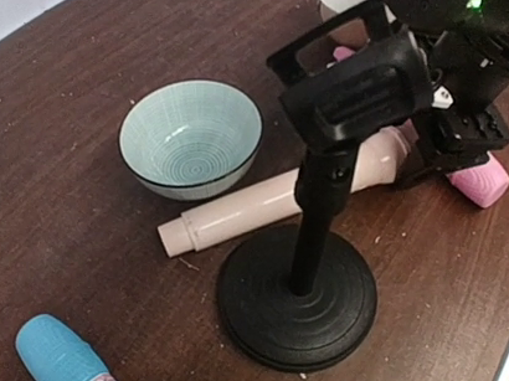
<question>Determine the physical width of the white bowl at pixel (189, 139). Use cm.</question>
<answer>10.9 centimeters</answer>
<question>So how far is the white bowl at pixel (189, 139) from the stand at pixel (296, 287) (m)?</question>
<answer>0.157 meters</answer>
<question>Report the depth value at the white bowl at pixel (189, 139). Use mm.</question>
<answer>342 millimeters</answer>
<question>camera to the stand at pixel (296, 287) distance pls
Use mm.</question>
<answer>270 millimeters</answer>
